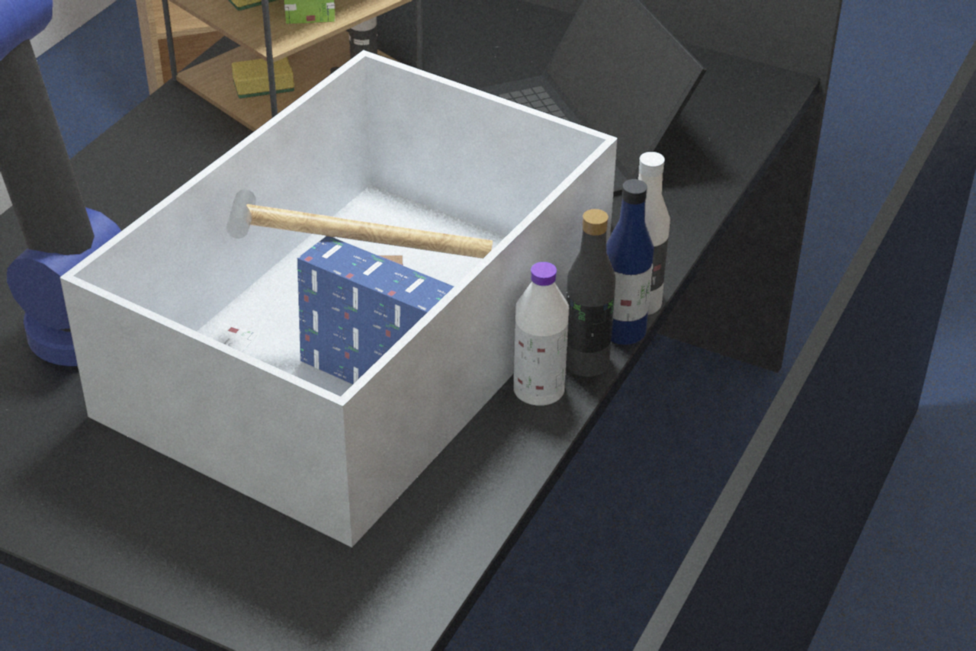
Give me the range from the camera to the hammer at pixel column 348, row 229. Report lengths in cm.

It's 204 cm away.

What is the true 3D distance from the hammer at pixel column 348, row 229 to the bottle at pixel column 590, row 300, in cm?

Close to 31 cm.

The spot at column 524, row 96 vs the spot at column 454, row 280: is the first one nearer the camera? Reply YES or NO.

NO

